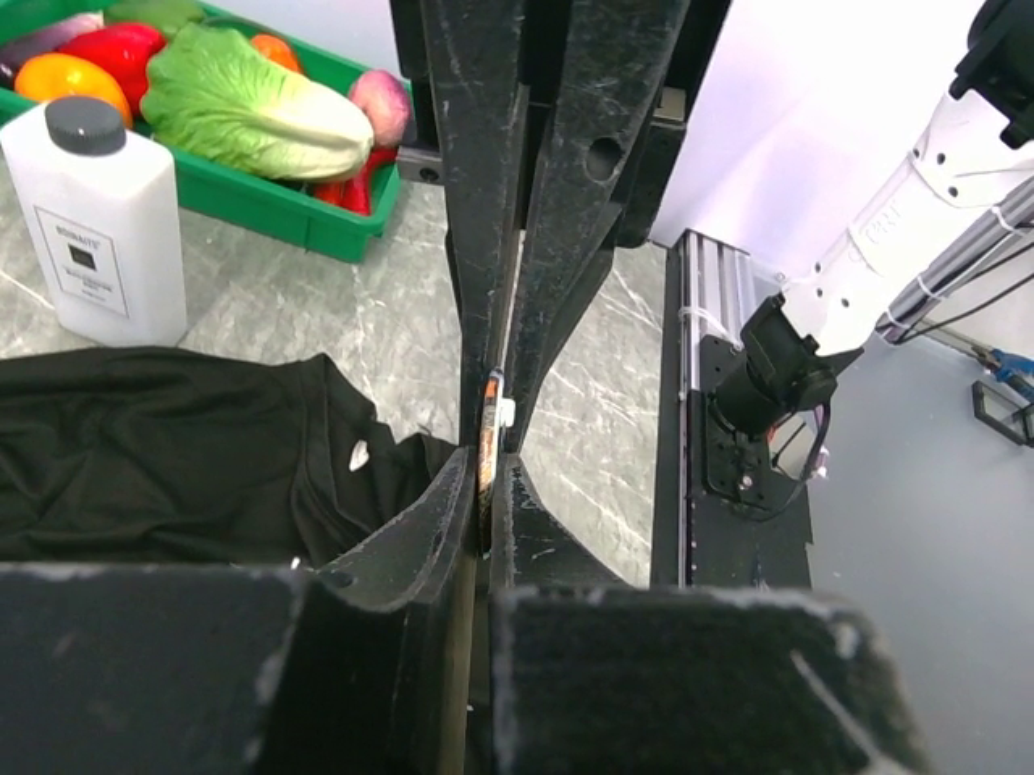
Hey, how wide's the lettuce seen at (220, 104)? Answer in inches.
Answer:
3.6 inches.
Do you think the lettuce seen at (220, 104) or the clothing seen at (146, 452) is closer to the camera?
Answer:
The clothing.
